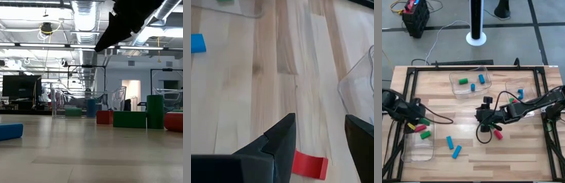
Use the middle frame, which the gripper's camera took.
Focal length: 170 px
Find: distance between gripper tips and the small red block at pixel (309, 165).
[1] 51.3 centimetres [2] 15.9 centimetres [3] 28.6 centimetres
2
